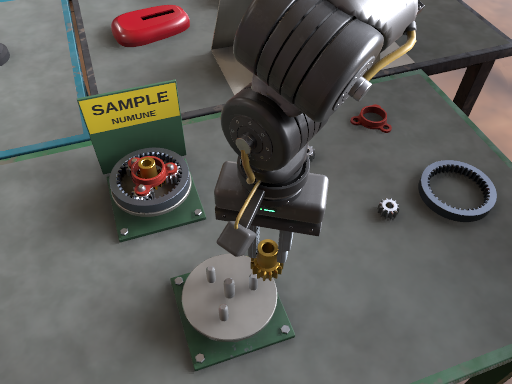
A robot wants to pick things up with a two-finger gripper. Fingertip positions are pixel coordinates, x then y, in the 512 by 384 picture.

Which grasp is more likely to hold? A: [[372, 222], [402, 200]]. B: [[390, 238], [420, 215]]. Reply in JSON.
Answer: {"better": "A", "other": "misses"}

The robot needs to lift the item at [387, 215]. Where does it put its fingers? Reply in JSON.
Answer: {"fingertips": [[371, 205], [403, 217]]}

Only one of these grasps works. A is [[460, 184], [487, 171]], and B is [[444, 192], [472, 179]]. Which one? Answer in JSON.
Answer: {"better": "A", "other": "too_narrow"}

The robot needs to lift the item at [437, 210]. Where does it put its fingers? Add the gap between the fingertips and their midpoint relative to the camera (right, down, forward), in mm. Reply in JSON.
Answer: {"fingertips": [[415, 174], [436, 183]], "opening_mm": 38, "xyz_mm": [298, -23, 810]}

